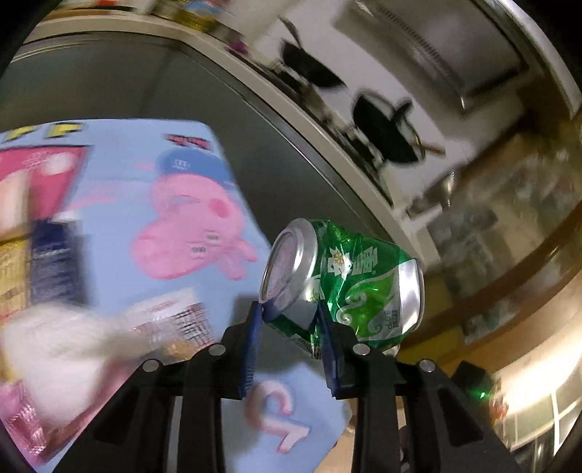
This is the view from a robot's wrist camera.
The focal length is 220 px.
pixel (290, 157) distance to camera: 22.8 in
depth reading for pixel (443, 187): 21.4 in
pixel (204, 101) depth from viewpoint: 19.8 in
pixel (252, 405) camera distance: 7.7 in
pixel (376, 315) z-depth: 4.7 in
